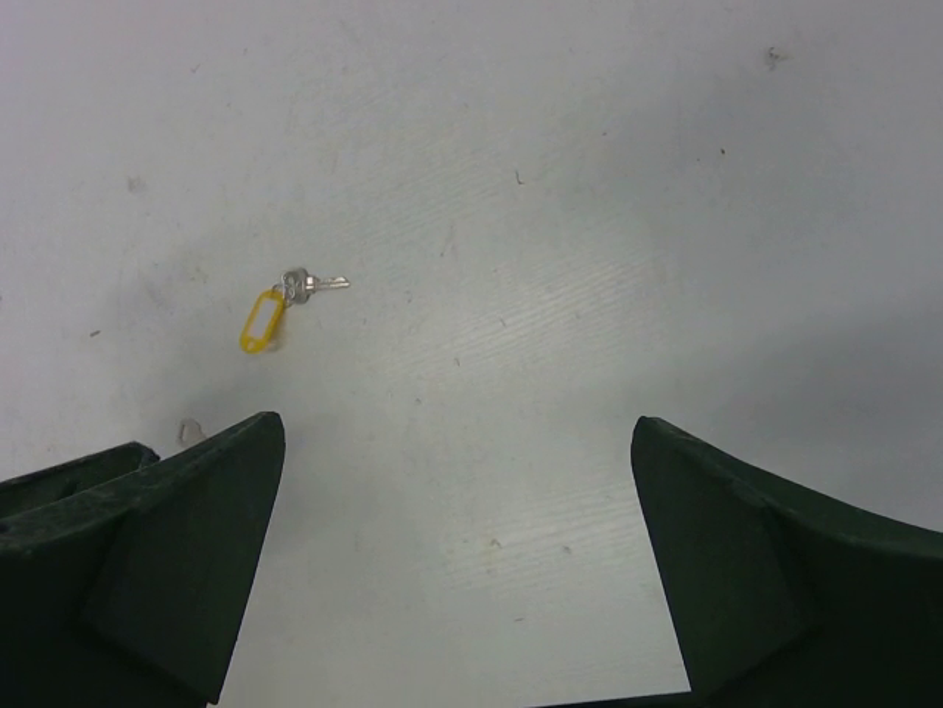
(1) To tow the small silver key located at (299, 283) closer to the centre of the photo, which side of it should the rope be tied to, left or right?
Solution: Right
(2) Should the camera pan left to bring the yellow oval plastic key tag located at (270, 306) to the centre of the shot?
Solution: Yes
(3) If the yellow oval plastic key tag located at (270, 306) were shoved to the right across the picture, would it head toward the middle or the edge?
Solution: The middle
